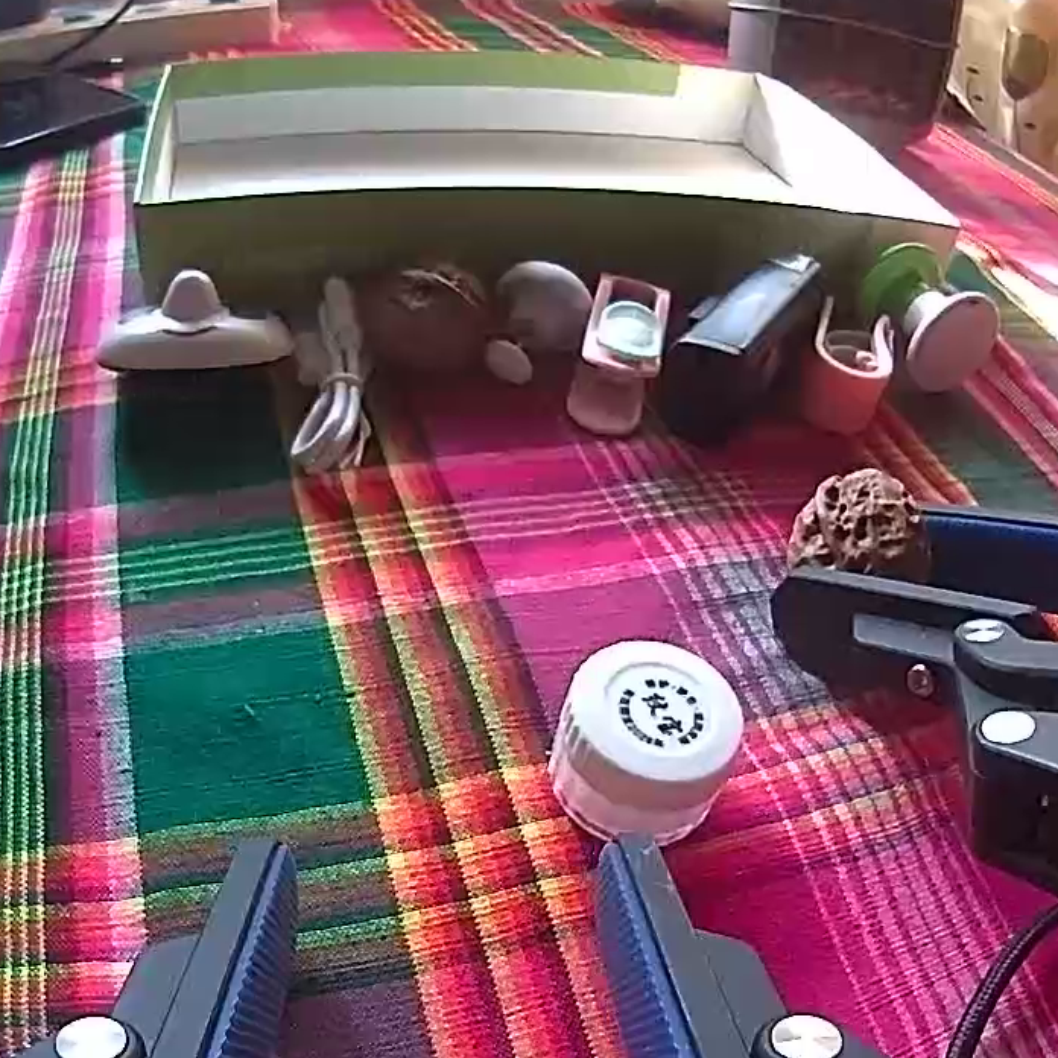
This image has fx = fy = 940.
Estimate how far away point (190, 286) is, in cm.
19.2
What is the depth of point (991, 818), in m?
0.10
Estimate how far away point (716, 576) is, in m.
0.18
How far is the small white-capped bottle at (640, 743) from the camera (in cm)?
13.8
